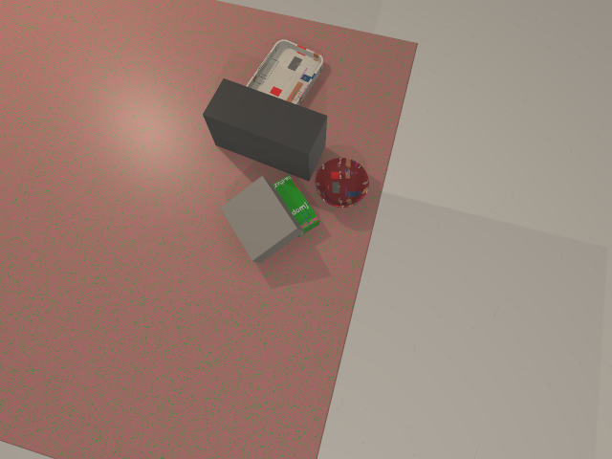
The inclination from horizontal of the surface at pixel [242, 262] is 0 deg.
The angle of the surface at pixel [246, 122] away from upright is 90 deg.
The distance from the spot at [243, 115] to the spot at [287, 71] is 18.3 centimetres.
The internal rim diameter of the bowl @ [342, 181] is 8.1 centimetres.
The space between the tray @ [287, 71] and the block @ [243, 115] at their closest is 2.3 centimetres.
